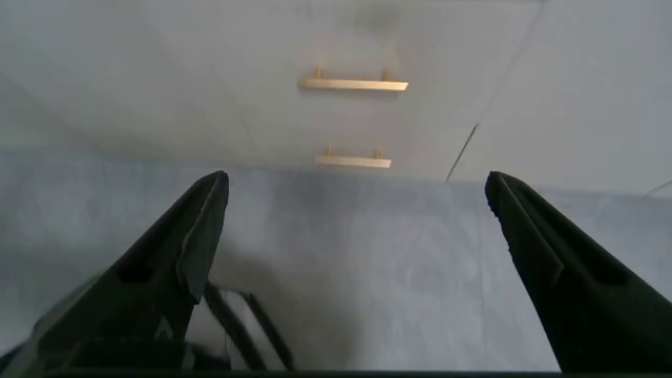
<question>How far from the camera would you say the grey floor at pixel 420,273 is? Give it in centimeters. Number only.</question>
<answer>77.1</answer>
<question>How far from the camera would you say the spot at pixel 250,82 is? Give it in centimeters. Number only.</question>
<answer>49.3</answer>
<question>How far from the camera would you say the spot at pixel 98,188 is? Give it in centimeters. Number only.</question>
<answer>88.9</answer>
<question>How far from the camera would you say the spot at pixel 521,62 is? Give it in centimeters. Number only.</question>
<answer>41.2</answer>
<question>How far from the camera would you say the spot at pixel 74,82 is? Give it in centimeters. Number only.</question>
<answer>54.9</answer>
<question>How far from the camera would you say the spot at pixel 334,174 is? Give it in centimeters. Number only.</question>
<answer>85.8</answer>
